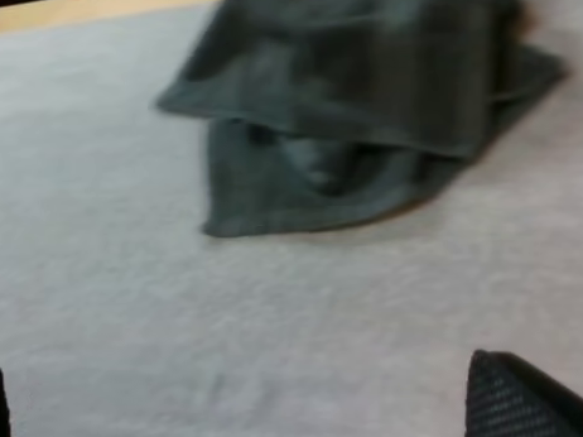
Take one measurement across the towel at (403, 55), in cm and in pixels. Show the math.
Real size: about 22.7 cm
Edge pixels: (209, 125), (523, 12)
Size in pixels = sqrt((523 - 209)^2 + (125 - 12)^2) = 334 px
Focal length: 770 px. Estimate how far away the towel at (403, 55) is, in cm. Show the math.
Depth = focal length * real size / size in pixels = 770 * 22.7 / 334 = 52.3 cm
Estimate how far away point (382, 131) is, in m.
0.506
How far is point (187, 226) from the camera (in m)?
0.543
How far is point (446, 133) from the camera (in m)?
0.499
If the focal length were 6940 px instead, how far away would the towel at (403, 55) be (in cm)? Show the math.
Depth = focal length * real size / size in pixels = 6940 * 22.7 / 334 = 471.7 cm
